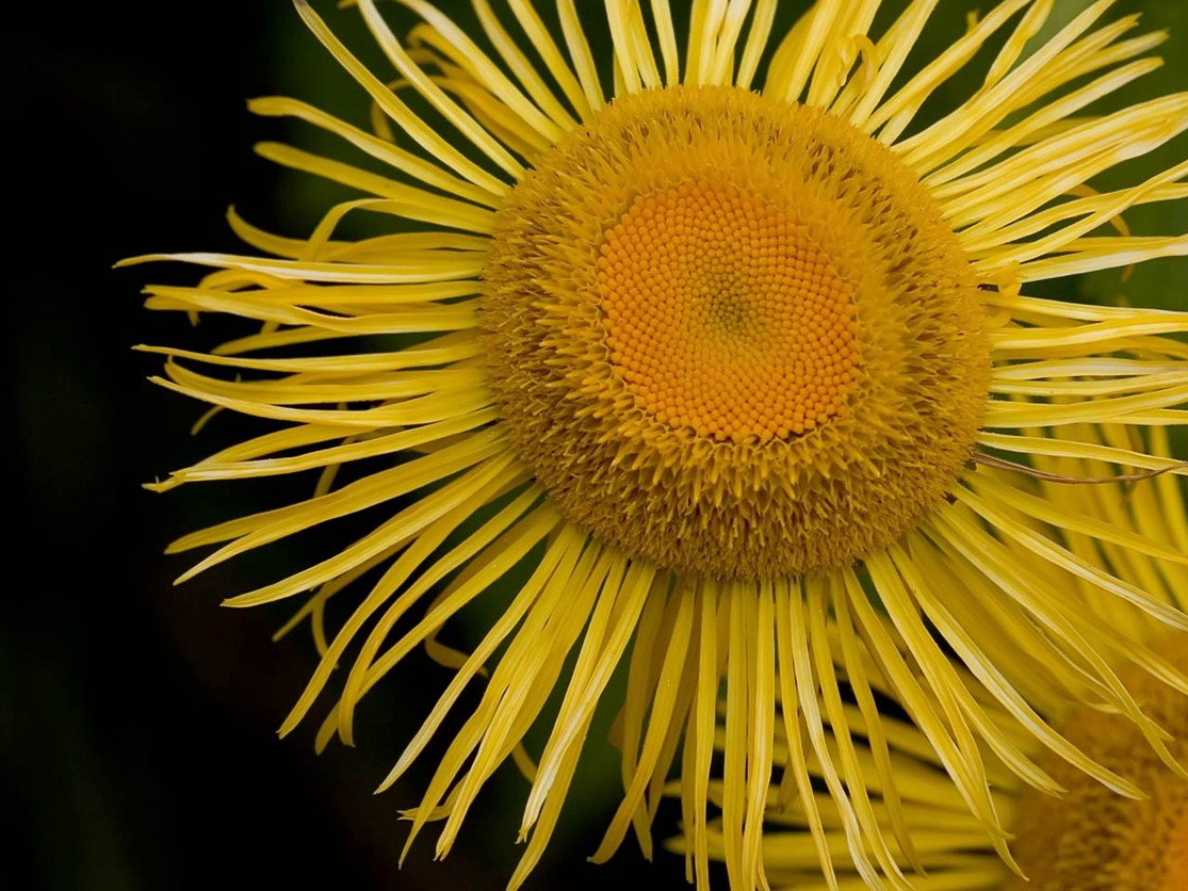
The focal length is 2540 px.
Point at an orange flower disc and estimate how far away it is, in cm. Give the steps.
Location: (732, 335)
Endpoints: (521, 180), (947, 488)
Span in the image = sqrt((947 - 521)^2 + (488 - 180)^2) = 526 px
Actual span ≈ 3.5 cm
Depth = focal length * actual span / span in the image = 2540 * 3.5 / 526 = 16.9 cm
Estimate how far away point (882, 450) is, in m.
0.167
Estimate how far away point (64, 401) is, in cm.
22.5
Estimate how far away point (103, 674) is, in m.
0.227
